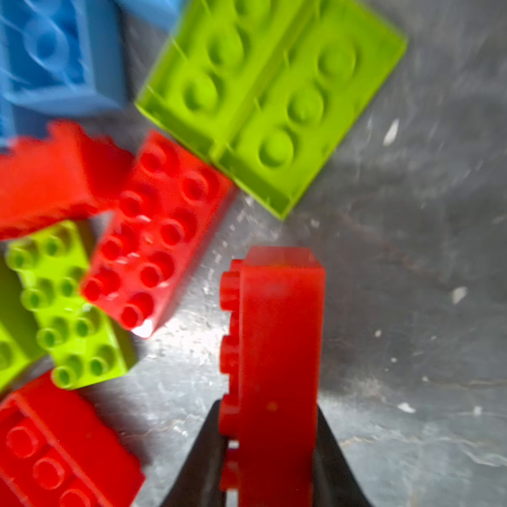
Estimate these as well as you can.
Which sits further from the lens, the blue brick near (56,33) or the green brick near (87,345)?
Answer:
the green brick
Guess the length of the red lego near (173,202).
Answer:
0.062 m
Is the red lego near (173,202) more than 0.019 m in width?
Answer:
yes
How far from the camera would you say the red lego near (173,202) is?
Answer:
0.099 m
